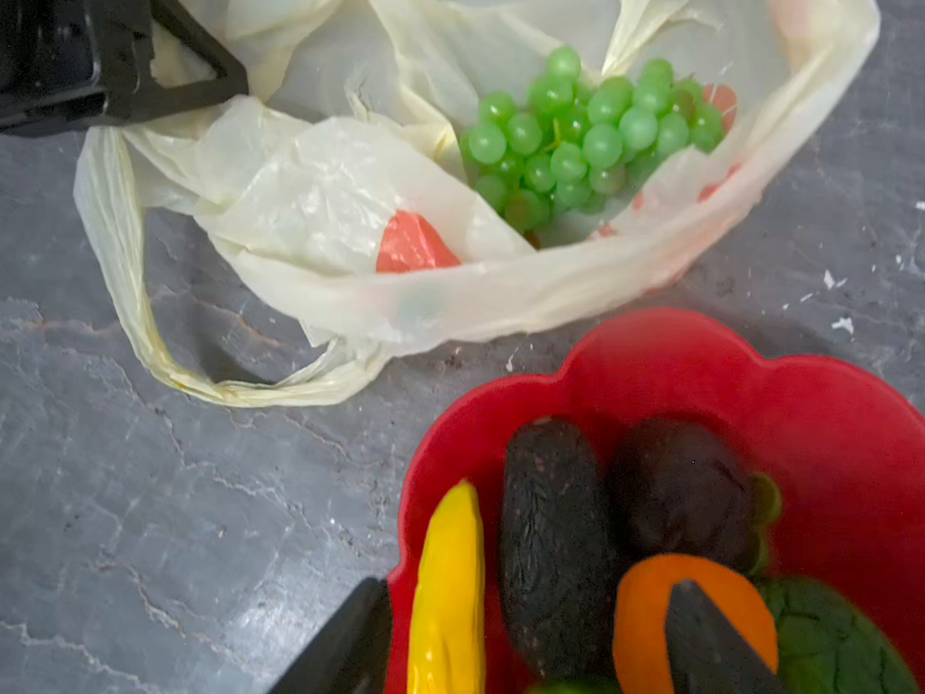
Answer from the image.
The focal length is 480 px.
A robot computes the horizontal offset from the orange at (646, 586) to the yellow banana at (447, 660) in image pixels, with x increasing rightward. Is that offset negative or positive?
Negative.

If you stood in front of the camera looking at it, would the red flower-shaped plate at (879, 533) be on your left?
Yes.

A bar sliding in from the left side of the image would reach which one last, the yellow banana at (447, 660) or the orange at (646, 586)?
The orange.

